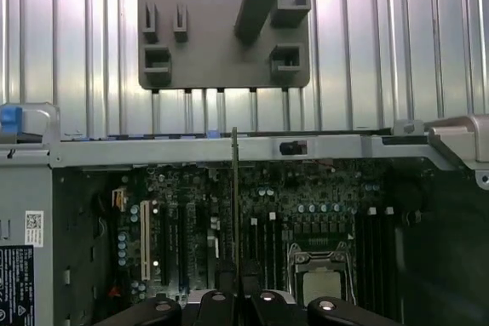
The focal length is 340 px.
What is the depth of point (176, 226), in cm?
38.3
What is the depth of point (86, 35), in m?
0.409
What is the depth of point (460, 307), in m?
0.292
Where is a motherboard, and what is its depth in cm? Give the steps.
Position in the image: (304, 210)
Edge pixels: (116, 236), (361, 231)
Apparent span = sqrt((361 - 116)^2 + (236 - 231)^2) = 245 px
True span: about 28.1 cm
Depth = focal length * true span / apparent span = 340 * 28.1 / 245 = 39.0 cm
